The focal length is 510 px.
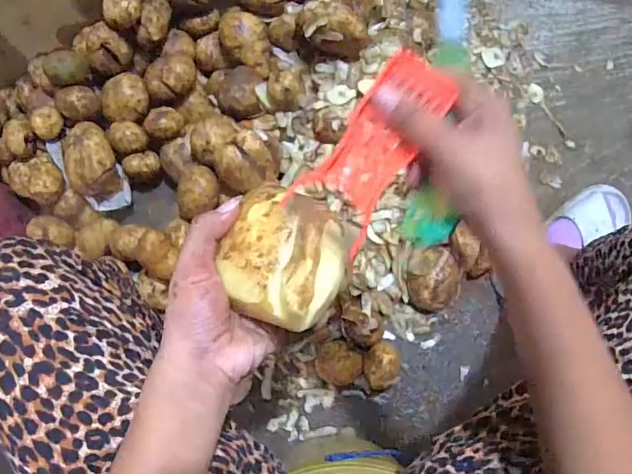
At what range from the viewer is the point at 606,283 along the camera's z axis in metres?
0.397

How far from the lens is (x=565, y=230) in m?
0.684

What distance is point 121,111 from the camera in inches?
28.18

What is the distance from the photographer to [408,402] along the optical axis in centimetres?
73.4

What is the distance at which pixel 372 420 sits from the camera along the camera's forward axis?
0.731 meters

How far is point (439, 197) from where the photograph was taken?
11.93 inches

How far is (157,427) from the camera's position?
281 millimetres

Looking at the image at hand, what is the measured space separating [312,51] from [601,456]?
26.03 inches

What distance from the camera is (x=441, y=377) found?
0.736m

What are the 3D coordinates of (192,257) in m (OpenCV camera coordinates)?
(-0.075, 0.012, 0.304)

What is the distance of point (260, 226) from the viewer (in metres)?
0.307

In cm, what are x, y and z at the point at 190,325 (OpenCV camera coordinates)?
(-7.5, 5.3, 29.7)

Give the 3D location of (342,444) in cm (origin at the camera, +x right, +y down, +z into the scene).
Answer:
(4.7, 31.0, 72.5)
